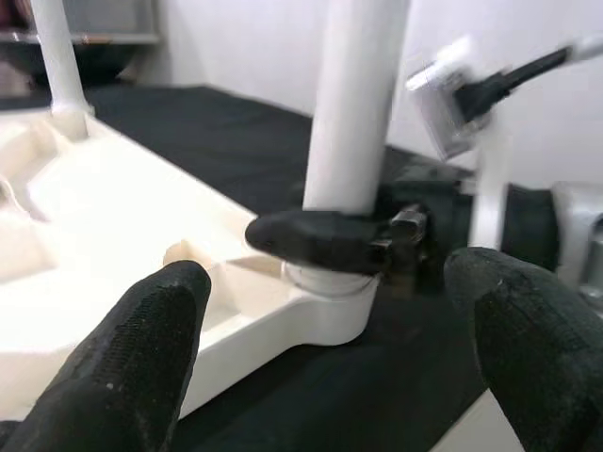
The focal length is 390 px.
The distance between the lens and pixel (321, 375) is 237 mm.
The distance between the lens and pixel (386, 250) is 182 mm.
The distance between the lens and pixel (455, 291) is 94 mm.
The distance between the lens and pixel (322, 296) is 229 mm.
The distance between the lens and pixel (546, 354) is 64 mm.
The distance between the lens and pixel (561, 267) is 165 mm.
